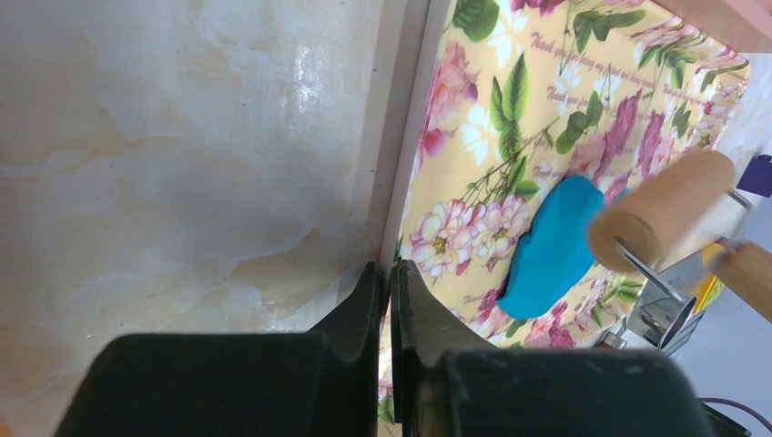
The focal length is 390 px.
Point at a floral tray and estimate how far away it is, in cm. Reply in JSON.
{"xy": [583, 86], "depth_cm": 17.7}
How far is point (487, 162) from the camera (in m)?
0.159
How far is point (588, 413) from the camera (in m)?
0.030
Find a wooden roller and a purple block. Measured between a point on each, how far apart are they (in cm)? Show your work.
Wooden roller: at (652, 218), depth ≈ 16.3 cm
Purple block: at (754, 182), depth ≈ 46.9 cm
Difference across the image ≈ 33.0 cm
Depth difference = 46.9 - 16.3 = 30.6 cm
Distance = √(difference across the image² + depth difference²) = √(33.0² + 30.6²) = 45.0 cm
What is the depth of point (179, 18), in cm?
8.3
